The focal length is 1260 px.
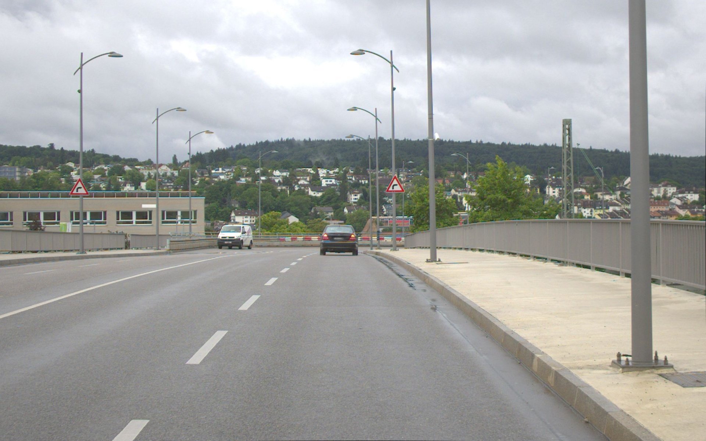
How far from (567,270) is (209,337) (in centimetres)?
1172

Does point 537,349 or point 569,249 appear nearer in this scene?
point 537,349

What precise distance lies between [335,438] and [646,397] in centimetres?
239

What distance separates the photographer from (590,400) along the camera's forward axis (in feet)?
30.2

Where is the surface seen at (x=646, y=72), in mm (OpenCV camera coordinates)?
(2293, -1104, 9777)

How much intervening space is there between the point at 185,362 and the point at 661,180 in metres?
4.88

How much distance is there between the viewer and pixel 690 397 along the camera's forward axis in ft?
30.2

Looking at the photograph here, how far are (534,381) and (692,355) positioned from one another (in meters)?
1.47

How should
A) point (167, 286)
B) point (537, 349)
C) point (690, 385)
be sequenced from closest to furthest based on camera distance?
point (690, 385), point (537, 349), point (167, 286)

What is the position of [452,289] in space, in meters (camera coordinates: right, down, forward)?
(1.71, 1.23, 21.14)

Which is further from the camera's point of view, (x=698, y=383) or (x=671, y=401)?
(x=698, y=383)

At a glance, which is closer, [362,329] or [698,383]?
[698,383]

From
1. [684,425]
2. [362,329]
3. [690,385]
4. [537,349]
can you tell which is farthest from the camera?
[362,329]

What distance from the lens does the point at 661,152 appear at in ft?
32.3

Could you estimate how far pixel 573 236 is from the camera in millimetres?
26885

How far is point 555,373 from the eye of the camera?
10534 mm

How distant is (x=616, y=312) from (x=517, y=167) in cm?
6374

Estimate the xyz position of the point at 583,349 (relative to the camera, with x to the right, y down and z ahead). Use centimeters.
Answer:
(223, 127, 1204)

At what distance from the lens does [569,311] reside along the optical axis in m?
15.7

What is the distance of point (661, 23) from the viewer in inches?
391

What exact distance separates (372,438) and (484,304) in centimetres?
878

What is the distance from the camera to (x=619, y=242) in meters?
22.2

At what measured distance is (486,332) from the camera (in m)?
15.3
